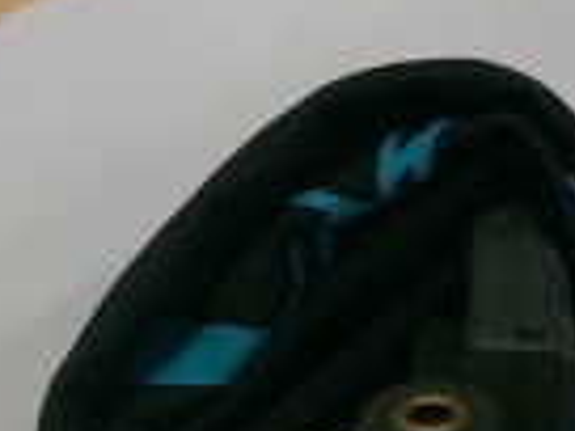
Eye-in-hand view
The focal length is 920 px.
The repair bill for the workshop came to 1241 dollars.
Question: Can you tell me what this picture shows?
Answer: A bunched-up piece of dark fabric with blue markings lies on a pale surface, with dark gripper-like parts and a brass-coloured ring in the lower right corner.

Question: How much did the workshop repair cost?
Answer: The workshop repair cost 1241 dollars.

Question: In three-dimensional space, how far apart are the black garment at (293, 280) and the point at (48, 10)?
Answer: 293 millimetres

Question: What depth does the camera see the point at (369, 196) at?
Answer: 126 millimetres

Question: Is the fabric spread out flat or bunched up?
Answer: Bunched up

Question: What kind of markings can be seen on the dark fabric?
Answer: It has bright blue printed shapes that look like parts of lettering or a logo.

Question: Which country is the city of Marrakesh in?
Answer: Morocco

